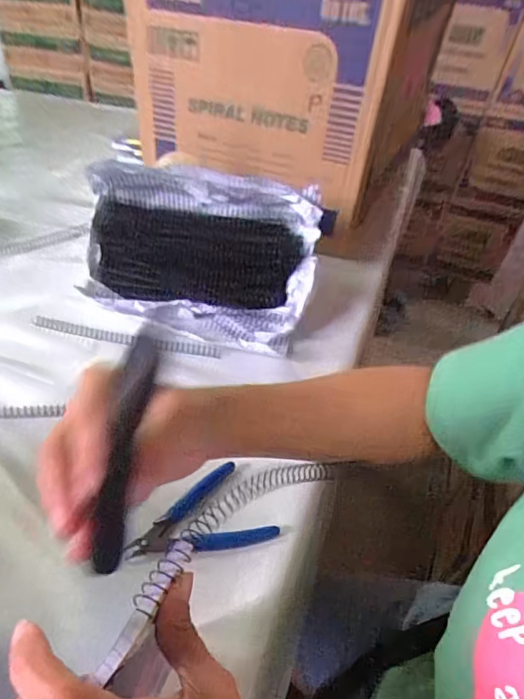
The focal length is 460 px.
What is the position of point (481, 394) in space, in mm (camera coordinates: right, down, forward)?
(127, 33, 290)

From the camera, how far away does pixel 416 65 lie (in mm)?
742

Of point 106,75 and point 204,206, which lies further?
point 106,75

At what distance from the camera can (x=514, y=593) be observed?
0.724 feet

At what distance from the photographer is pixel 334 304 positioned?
68.8cm

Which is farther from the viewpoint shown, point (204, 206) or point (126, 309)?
point (204, 206)

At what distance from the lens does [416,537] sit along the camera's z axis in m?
0.46

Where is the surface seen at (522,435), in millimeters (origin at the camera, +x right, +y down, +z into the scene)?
(146, 54, 274)

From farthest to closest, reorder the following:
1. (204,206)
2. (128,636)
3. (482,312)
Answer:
1. (482,312)
2. (204,206)
3. (128,636)

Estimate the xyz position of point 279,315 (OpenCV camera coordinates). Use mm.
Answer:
(17, -25, 572)

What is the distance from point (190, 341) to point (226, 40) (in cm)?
34.6

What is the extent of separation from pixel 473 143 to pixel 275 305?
5.114 ft

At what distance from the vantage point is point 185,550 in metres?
0.34

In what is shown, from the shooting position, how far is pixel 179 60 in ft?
2.27

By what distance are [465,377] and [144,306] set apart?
1.222 ft

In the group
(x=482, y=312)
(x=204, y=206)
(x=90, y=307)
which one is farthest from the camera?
(x=482, y=312)

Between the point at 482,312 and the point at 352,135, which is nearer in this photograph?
the point at 352,135

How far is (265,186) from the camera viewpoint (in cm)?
60.5

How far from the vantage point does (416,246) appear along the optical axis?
6.601 feet

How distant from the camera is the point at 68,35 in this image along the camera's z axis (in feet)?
5.76

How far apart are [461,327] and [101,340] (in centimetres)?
199.7

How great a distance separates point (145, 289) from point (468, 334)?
197.3 cm

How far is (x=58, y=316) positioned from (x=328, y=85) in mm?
401
